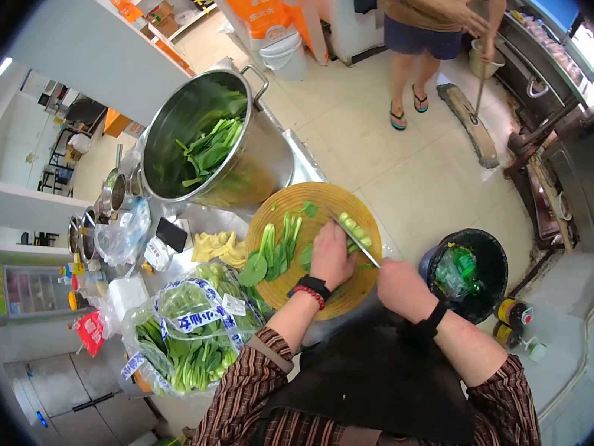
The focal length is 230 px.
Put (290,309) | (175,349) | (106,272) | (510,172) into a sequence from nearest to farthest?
(290,309) < (175,349) < (106,272) < (510,172)

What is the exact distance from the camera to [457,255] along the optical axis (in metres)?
0.992

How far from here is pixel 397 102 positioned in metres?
1.245

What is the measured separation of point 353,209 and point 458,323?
0.345m

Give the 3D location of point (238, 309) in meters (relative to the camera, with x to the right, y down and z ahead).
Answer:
(-0.154, 0.225, 0.554)

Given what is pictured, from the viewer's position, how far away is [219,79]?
0.658 meters

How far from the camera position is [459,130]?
1.180 m

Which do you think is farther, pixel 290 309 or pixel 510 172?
pixel 510 172

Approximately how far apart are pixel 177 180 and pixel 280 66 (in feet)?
4.185

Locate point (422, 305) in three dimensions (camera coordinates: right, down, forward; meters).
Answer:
(0.191, 0.126, 0.294)

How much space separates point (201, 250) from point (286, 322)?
43.7 cm

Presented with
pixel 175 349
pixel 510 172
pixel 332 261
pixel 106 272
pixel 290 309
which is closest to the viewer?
pixel 290 309

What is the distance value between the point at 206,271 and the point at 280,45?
1486mm

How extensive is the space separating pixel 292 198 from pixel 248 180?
0.452ft

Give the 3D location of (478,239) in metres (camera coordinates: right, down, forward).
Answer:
(0.811, 0.070, 0.777)

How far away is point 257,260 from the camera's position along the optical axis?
22.40 inches

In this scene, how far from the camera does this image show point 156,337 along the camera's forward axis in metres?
0.534

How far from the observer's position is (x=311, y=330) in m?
0.603

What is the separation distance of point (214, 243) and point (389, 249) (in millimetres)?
1037

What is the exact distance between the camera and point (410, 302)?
308 millimetres

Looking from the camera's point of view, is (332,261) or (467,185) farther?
(467,185)

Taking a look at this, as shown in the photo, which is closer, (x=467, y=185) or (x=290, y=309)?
(x=290, y=309)

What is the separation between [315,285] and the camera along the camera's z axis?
1.385ft
